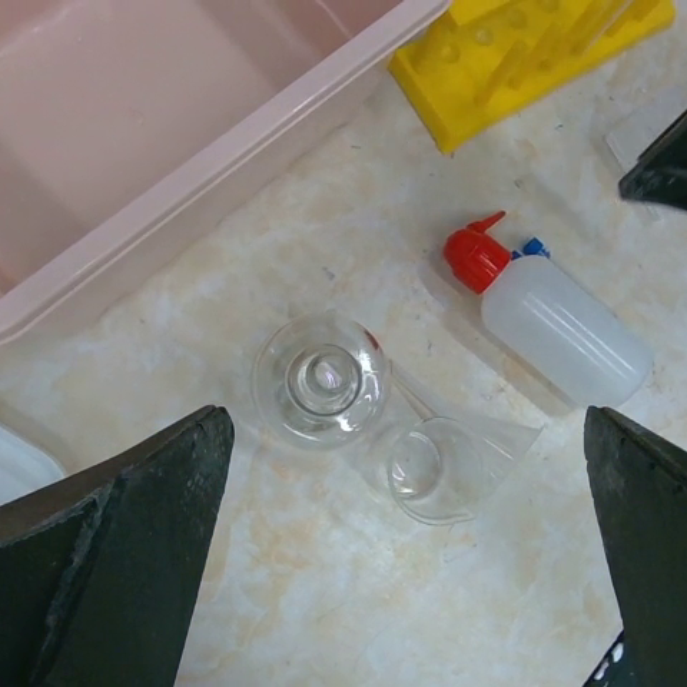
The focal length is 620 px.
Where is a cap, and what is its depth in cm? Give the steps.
Pixel: (477, 256)
Opposite edges: (469, 225), (497, 275)
Size in pixels = sqrt((497 - 469)**2 + (275 - 225)**2) = 57 px
Real size ~ 3.7 cm
Depth = focal length * real size / size in pixels = 620 * 3.7 / 57 = 40.2 cm
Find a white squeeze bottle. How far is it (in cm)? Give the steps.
Pixel: (553, 322)
Opposite edges: (454, 233), (630, 394)
Size in pixels = sqrt((630 - 454)**2 + (394 - 233)**2) = 239 px
Real size ~ 15.0 cm
Depth = focal length * real size / size in pixels = 620 * 15.0 / 239 = 38.9 cm
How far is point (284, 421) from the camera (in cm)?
38.2
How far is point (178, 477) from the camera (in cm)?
11.4
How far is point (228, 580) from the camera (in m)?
0.365
